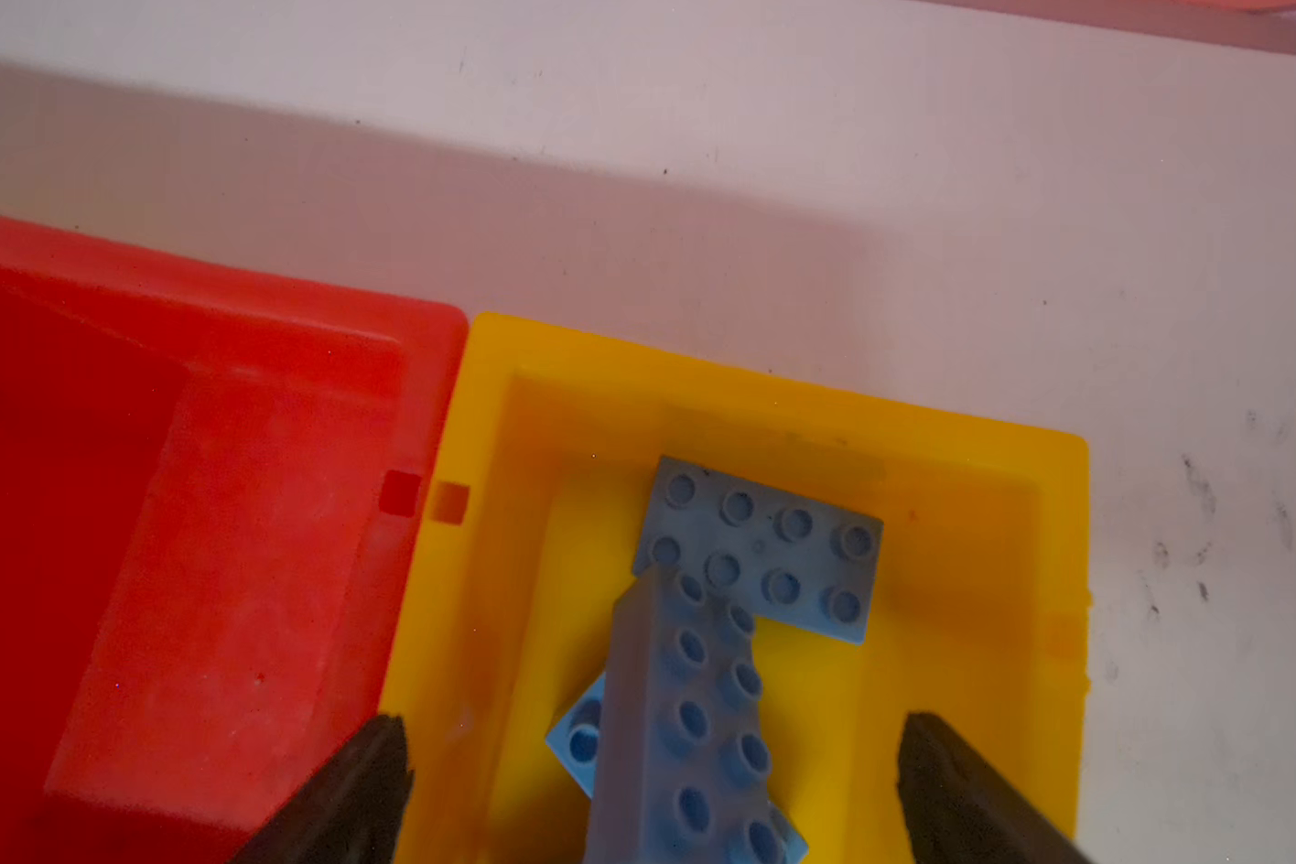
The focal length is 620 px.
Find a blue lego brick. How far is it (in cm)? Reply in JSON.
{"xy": [780, 551], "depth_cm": 15.7}
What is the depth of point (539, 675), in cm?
17.4
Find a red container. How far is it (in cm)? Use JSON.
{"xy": [121, 444], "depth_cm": 17.3}
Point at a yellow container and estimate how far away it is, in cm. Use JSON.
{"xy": [932, 475], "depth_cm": 12.4}
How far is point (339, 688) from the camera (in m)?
0.106
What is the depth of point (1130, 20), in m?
0.240
